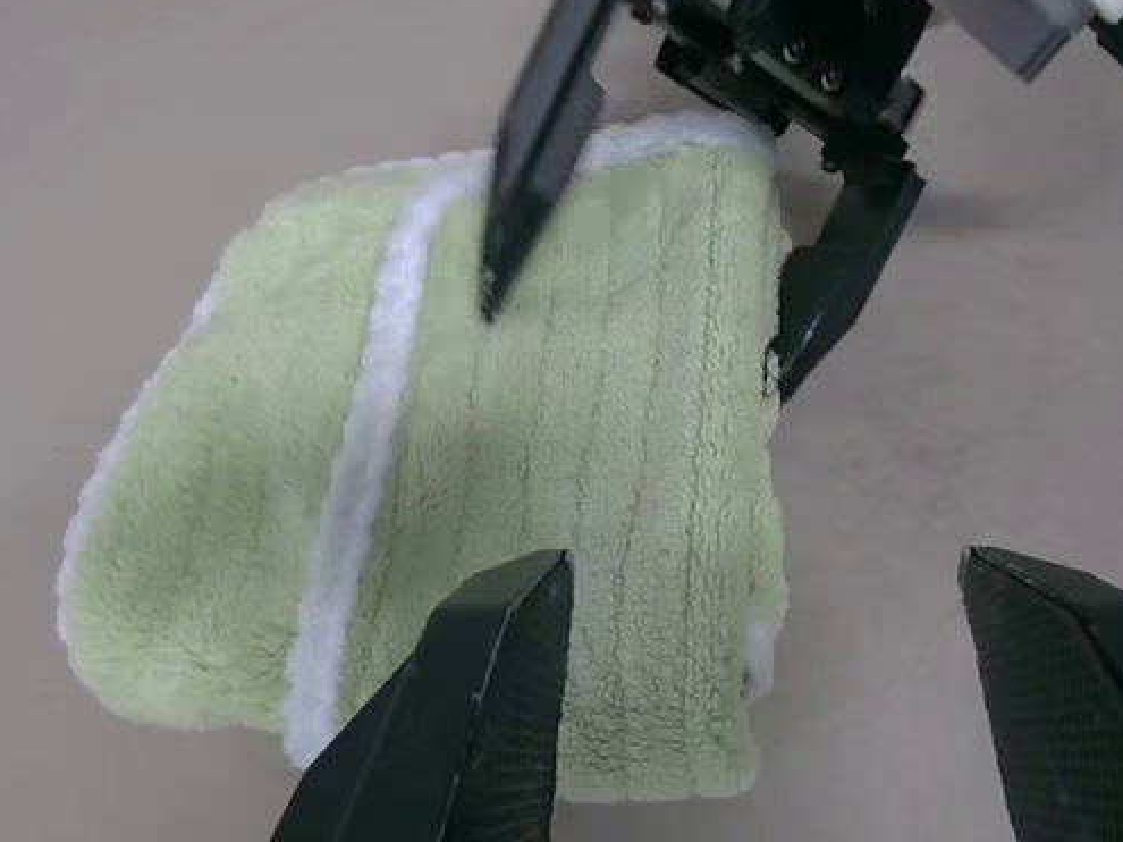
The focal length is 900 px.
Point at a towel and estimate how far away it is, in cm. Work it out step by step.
Pixel: (343, 445)
Opposite edges: (104, 453), (768, 458)
Size in pixels = √((768 - 104)² + (458 - 453)²) = 664 px
Actual size ≈ 13.7 cm
Depth = focal length · actual size / size in pixels = 900 · 13.7 / 664 = 18.6 cm
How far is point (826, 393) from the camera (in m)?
0.215
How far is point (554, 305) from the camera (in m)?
0.189
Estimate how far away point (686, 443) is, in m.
0.167
